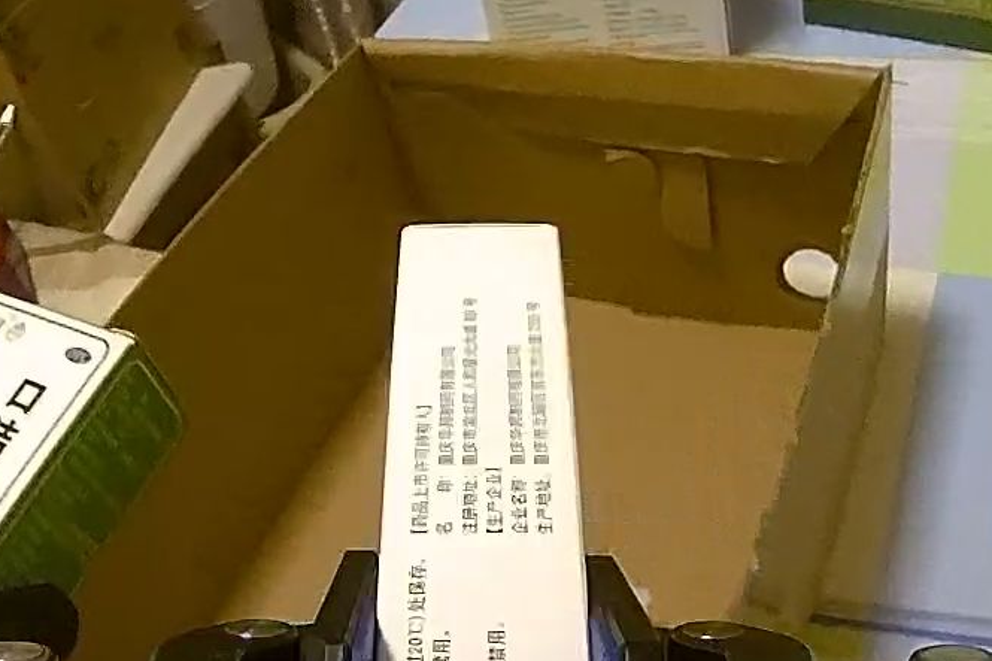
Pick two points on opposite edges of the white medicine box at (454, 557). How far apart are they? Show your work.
Real size ≈ 2.4 cm
Edges: (377, 555), (586, 561)
Size in the image = √((586 - 377)² + (561 - 555)²) = 209 px
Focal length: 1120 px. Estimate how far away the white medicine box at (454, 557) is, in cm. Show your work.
Depth = focal length · real size / size in the image = 1120 · 2.4 / 209 = 12.9 cm
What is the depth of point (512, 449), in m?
0.14
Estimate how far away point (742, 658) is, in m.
0.09
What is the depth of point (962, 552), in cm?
36.1
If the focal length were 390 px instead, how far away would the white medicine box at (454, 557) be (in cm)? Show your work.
Depth = focal length · real size / size in the image = 390 · 2.4 / 209 = 4.5 cm
